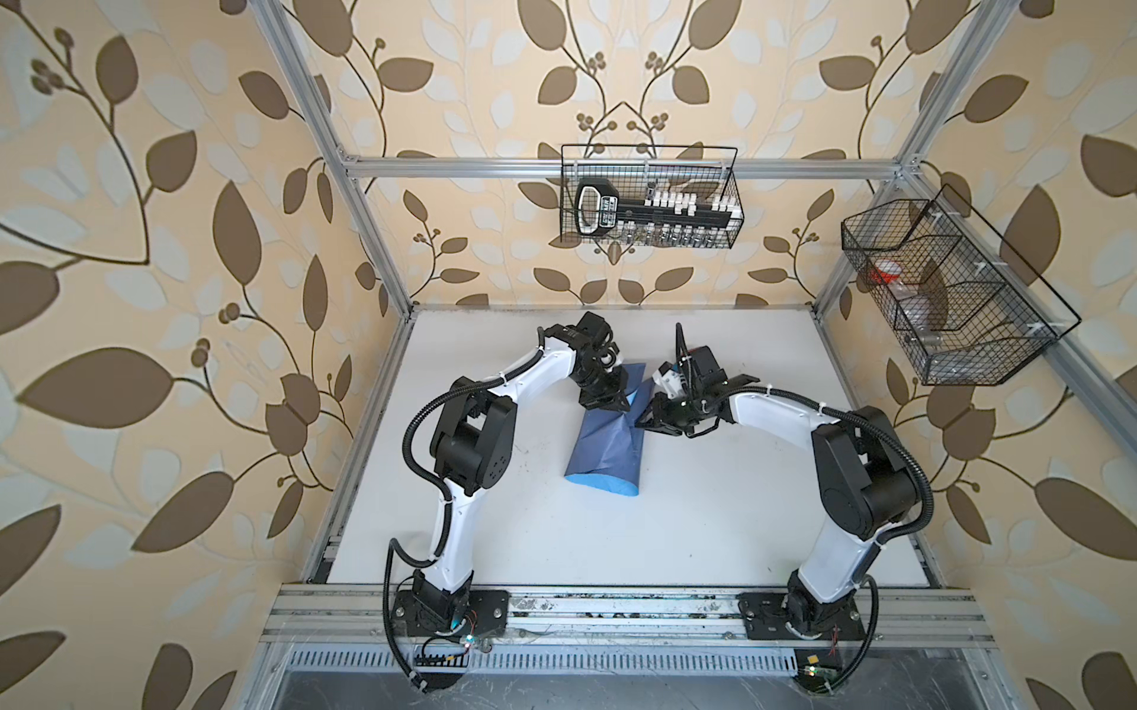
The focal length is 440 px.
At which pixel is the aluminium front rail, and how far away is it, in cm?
(301, 615), 76.4 cm
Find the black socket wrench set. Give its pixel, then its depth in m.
(663, 218), 0.847 m
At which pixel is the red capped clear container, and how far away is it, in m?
(886, 270), 0.820 m
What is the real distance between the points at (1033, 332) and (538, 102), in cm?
89.9
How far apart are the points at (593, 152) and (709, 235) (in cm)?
30.2
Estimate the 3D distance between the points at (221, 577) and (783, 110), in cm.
125.4
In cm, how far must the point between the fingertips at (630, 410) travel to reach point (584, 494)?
19.6
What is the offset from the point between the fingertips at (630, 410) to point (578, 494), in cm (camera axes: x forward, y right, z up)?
-3.3, -11.0, -16.7
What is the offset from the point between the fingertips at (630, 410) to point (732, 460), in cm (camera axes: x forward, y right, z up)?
-0.4, 21.1, -10.4
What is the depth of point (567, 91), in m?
0.832
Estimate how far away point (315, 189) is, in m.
0.885
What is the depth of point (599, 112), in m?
0.861
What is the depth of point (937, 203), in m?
0.821
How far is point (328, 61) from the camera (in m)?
0.799
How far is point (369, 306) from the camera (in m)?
1.115
